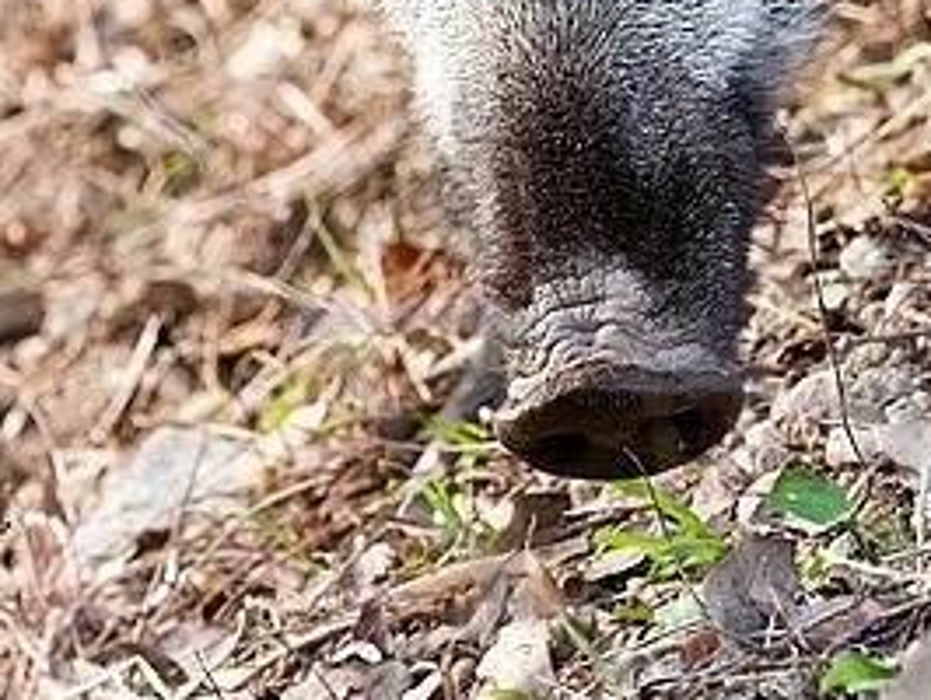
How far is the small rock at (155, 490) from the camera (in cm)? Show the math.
Opposite edges: (70, 538), (253, 443)
Physical size ≈ 31.1 cm
Size in pixels = √((253 - 70)² + (538 - 443)²) = 206 px
Focal length ≈ 3180 px
Distance = focal length · physical size / size in pixels = 3180 · 31.1 / 206 = 480.1 cm
